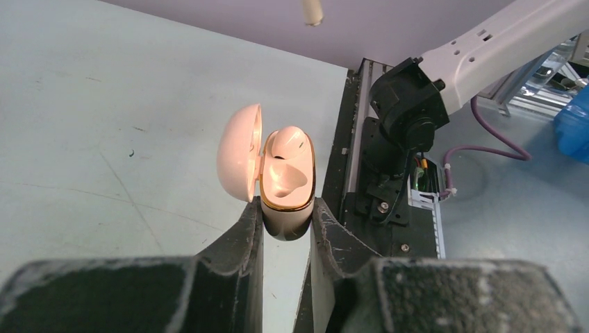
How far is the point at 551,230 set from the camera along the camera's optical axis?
16.38 inches

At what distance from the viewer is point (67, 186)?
337mm

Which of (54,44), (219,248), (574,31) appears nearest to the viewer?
(219,248)

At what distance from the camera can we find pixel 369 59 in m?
0.651

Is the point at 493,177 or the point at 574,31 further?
the point at 493,177

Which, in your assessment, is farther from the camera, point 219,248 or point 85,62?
point 85,62

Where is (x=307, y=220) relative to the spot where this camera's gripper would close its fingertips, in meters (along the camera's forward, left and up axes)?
(-0.027, -0.007, -0.004)

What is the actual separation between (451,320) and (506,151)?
59.9 cm

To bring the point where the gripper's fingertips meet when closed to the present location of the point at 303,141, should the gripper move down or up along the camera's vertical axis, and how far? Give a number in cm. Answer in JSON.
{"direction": "up", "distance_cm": 2.9}

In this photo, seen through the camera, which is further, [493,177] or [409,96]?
[493,177]

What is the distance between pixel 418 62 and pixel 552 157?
386 mm

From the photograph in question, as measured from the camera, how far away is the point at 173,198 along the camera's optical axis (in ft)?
1.151

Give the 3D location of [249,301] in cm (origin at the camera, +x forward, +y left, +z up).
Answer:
(8.2, 1.3, -3.7)

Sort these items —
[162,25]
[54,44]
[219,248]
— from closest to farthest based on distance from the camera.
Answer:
1. [219,248]
2. [54,44]
3. [162,25]

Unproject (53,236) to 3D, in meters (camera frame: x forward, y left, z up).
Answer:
(0.299, 0.246, -0.070)

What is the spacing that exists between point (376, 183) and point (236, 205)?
0.186 metres

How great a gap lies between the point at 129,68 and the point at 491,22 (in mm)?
519

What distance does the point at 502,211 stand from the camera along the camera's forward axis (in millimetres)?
425

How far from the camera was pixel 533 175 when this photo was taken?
490mm

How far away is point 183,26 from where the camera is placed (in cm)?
61.7

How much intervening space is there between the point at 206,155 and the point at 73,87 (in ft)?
0.794

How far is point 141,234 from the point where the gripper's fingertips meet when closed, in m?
0.239

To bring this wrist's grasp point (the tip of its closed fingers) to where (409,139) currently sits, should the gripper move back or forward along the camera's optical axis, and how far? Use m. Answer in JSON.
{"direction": "forward", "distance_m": 0.185}

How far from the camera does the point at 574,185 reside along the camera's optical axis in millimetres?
489

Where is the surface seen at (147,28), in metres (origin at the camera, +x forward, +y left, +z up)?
(0.588, 0.296, 0.277)

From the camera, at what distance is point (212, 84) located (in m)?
0.505

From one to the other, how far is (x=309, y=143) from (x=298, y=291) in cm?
21.9
